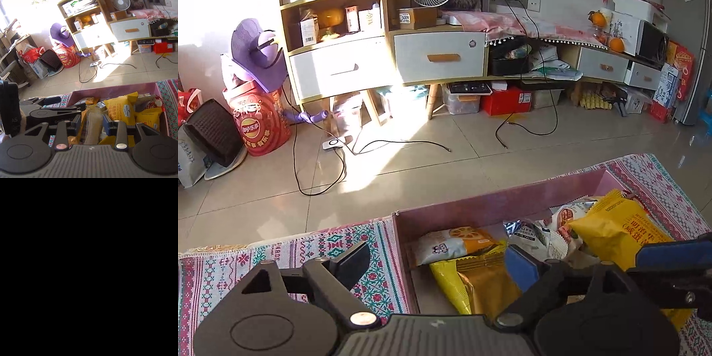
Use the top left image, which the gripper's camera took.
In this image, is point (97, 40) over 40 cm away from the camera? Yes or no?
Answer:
Yes.
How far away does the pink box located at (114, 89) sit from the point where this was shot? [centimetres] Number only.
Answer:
28.1
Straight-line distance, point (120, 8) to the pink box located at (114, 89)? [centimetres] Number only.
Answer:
95.4
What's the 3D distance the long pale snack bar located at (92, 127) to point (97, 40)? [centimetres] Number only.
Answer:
95.6
